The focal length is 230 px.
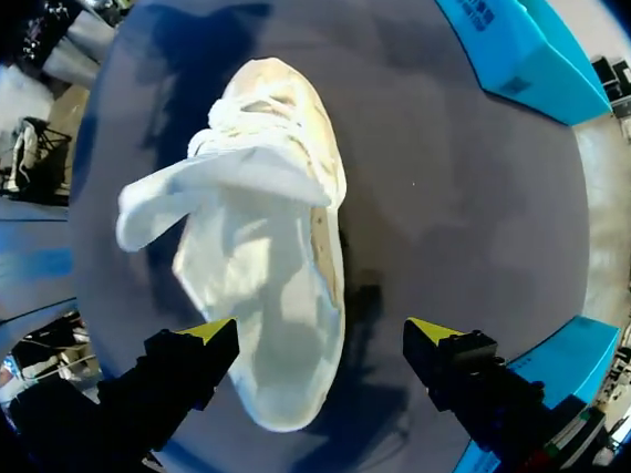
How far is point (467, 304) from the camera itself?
0.220 meters

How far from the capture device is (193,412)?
0.220 m

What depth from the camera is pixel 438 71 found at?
0.212m

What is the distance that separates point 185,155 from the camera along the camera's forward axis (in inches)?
8.34

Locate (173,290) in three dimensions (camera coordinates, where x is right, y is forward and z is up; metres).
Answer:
(-0.155, 0.215, -0.059)

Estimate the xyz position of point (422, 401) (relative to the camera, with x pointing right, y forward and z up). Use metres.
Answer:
(0.137, 0.224, -0.215)

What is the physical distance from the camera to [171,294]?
21.5 centimetres

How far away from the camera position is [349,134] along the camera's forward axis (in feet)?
0.703

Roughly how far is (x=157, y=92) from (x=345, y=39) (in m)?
0.250

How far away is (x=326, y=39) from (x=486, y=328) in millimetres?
416

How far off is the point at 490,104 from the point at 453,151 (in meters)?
0.121

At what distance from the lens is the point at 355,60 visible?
0.212 meters

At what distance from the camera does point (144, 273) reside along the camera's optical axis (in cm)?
21.4

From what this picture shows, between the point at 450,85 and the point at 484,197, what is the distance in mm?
149

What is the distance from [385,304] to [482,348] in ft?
0.532

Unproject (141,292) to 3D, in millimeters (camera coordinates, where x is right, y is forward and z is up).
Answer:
(-208, 215, -67)

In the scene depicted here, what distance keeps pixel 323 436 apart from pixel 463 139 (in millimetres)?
414

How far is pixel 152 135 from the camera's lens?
0.690 feet
